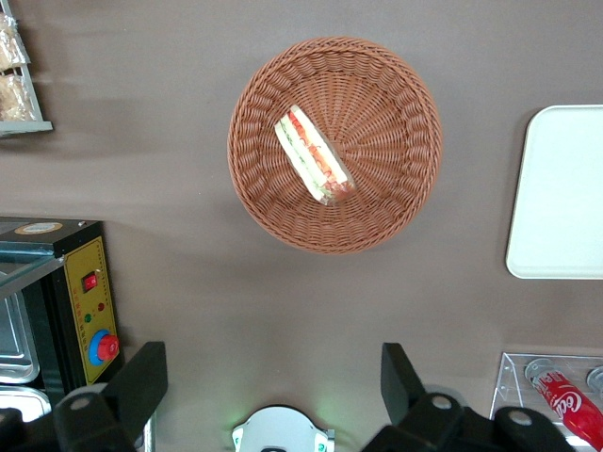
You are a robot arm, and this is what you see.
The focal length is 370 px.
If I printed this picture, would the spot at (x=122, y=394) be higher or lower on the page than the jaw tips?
Lower
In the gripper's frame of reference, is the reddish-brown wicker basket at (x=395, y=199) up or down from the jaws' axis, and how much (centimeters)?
Up 3.5 cm
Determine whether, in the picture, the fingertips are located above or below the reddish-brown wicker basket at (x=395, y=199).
Below
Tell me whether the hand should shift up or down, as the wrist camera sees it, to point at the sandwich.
Up
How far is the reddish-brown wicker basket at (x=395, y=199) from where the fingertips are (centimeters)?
42.3 cm
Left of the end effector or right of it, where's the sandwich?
Right
